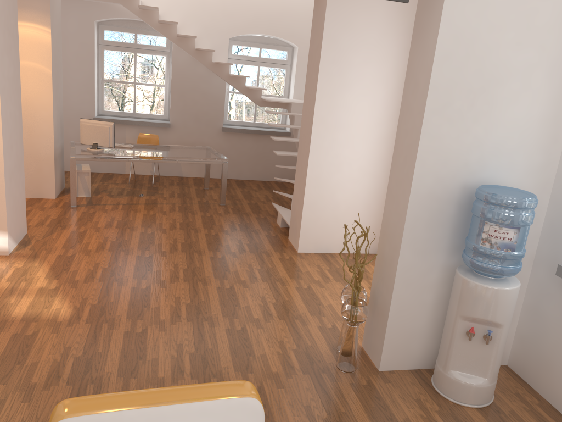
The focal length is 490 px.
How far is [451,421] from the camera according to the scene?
3192mm

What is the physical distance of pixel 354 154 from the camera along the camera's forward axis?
226 inches

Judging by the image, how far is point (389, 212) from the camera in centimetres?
359

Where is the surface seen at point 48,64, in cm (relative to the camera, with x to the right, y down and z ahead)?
(-315, -198, 659)

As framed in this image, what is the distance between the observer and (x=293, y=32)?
903 cm

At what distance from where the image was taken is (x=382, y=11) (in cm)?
535

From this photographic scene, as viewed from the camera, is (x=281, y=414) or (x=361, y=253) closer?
(x=281, y=414)

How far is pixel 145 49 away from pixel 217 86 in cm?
145

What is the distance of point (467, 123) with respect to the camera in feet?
10.6

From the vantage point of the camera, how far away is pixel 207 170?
8.45 meters

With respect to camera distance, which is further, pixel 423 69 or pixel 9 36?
pixel 9 36

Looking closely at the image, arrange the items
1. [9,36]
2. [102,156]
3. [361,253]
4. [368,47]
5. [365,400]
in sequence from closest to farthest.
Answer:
[365,400]
[9,36]
[368,47]
[361,253]
[102,156]

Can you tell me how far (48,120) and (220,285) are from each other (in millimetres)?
3846

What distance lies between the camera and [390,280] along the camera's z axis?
3.53m

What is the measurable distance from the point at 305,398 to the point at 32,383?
1780mm

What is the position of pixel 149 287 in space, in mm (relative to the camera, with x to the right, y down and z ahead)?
(-1251, 728, 4631)

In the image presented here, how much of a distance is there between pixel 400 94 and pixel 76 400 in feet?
15.6

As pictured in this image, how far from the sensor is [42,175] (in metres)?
6.98

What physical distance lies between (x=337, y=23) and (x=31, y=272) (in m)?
4.05

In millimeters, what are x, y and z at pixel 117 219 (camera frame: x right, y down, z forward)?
(-2175, 113, 6484)

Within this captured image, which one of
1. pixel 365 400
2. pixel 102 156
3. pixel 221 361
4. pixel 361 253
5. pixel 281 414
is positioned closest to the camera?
pixel 281 414

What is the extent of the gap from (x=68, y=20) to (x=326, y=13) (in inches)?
202

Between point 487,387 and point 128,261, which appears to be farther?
point 128,261
